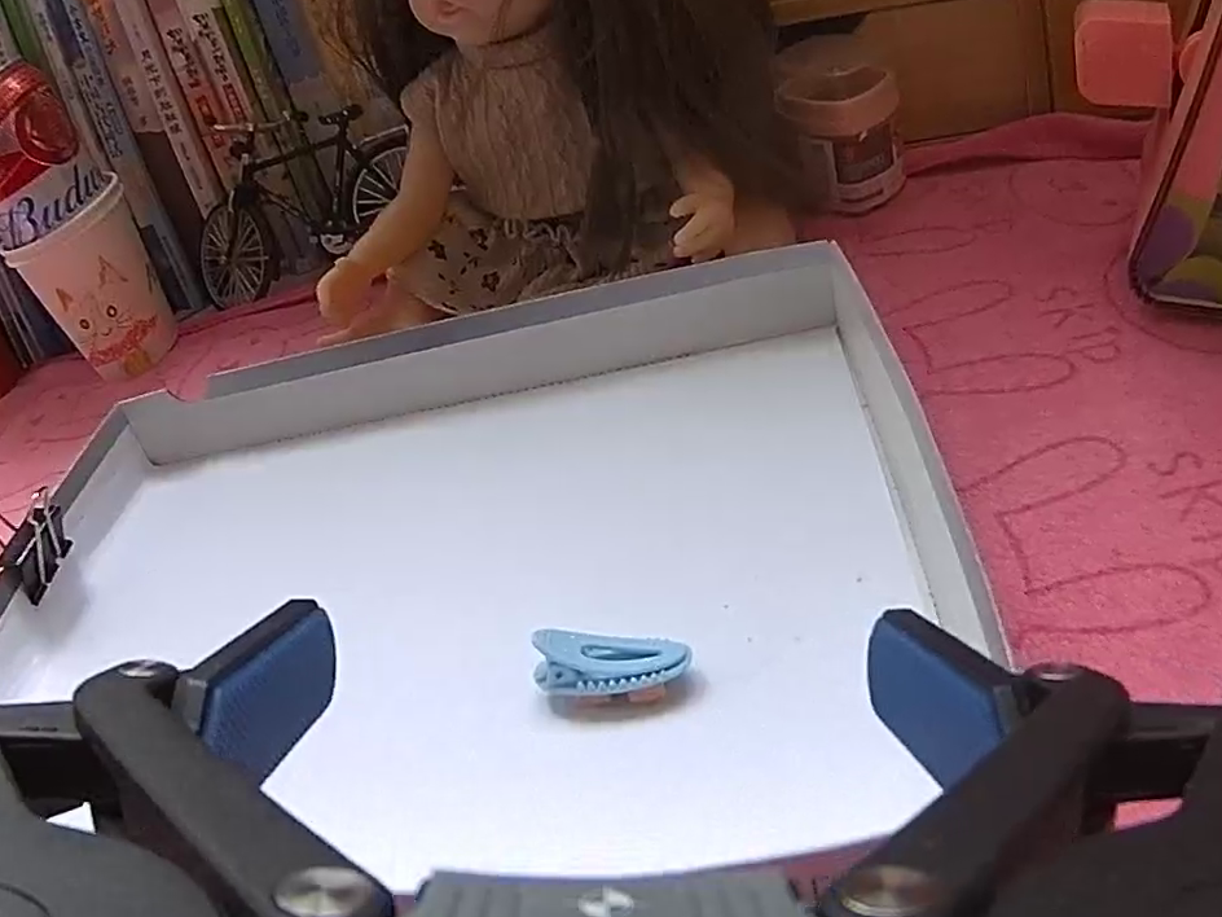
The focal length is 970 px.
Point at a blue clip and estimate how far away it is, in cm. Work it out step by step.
Position in the image: (581, 666)
Endpoints: (544, 661), (681, 675)
Size in the image = sqrt((681 - 544)^2 + (675 - 661)^2) = 138 px
True size ≈ 3.3 cm
Distance from the camera = focal length * true size / size in the image = 970 * 3.3 / 138 = 23.2 cm
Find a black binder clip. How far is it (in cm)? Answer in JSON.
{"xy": [35, 549], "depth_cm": 29.8}
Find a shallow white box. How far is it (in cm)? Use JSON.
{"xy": [697, 455], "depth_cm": 30.4}
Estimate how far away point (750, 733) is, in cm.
21.4
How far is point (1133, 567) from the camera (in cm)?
22.0
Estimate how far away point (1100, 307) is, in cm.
31.6
